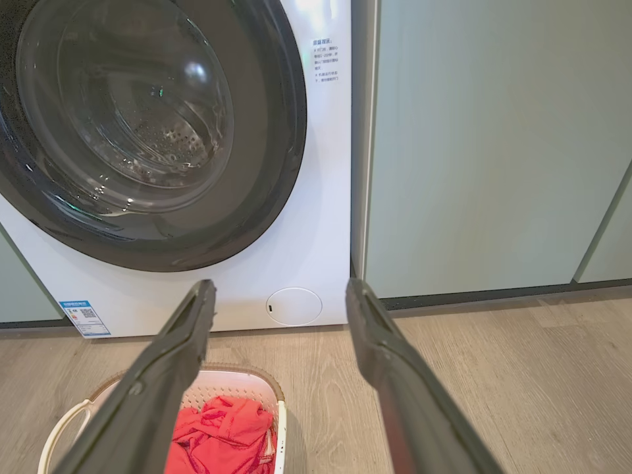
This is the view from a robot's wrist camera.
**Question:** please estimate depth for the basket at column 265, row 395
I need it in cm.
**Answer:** About 46.1 centimeters.

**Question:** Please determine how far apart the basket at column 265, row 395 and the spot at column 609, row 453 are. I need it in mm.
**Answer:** About 517 millimeters.

